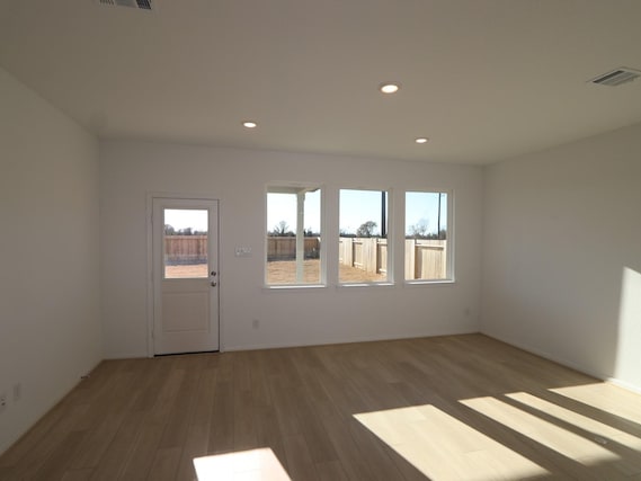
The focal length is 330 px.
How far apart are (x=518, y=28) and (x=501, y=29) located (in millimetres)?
90

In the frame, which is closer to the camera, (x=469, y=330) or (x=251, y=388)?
(x=251, y=388)

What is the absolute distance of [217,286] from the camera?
14.5 feet

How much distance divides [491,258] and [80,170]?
18.8 feet

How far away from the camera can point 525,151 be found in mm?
4476

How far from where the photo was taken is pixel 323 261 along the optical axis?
4882mm

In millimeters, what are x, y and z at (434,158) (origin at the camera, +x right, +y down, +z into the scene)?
(1725, -1242, 4908)

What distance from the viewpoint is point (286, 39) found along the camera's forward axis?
1.97 metres

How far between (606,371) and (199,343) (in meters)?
4.87

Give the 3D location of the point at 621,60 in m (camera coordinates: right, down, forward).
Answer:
(1.99, -1.19, 2.13)

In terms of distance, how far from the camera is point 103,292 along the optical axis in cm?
411

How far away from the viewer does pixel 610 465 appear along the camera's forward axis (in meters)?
2.22

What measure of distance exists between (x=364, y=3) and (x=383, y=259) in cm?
392

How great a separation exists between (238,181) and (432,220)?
316cm

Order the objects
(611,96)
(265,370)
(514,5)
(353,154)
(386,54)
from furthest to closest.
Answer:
(353,154)
(265,370)
(611,96)
(386,54)
(514,5)

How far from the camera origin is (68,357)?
10.7ft

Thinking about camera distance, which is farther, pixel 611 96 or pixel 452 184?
pixel 452 184

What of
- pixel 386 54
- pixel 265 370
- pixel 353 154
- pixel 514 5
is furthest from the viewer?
pixel 353 154

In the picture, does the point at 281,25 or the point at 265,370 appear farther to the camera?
the point at 265,370

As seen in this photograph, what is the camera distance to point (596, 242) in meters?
3.72

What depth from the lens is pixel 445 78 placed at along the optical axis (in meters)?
2.41

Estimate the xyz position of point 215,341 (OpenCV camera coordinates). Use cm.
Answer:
(-141, 137, 443)

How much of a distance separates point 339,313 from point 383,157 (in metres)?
2.42
